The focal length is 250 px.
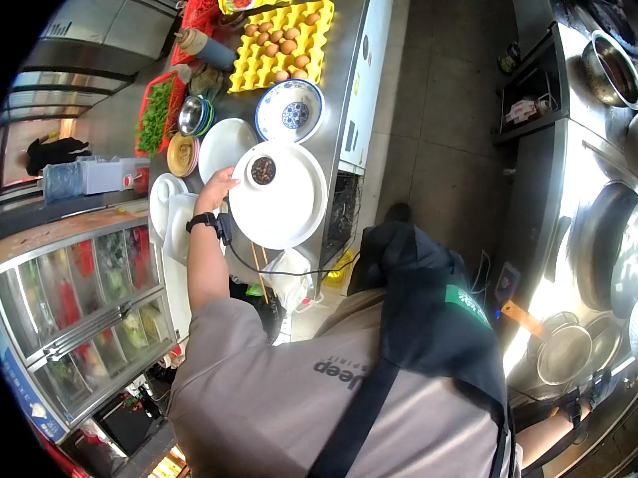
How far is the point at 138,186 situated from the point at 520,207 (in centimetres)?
261.2

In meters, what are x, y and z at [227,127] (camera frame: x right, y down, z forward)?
(-0.284, -0.328, 0.645)

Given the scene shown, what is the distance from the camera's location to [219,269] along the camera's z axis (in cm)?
41.2

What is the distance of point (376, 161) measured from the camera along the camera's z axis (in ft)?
4.345

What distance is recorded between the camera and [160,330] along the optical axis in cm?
163.1

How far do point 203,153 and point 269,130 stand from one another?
0.261 metres

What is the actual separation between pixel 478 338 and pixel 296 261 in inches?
18.78

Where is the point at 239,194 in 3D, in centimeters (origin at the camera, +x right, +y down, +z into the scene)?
(-19.7, -10.6, 57.2)

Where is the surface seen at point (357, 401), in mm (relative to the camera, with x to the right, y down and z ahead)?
(26, 130, 162)

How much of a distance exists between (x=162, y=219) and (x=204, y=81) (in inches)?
19.91

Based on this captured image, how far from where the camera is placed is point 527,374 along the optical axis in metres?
0.577

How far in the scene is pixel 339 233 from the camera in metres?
1.251

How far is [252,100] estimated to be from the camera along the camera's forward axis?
25.29 inches

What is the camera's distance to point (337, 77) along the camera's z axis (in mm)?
544

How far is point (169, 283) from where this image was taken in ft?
5.229

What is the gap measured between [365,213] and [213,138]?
955mm

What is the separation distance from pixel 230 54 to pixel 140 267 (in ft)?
4.991

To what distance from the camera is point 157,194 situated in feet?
2.573
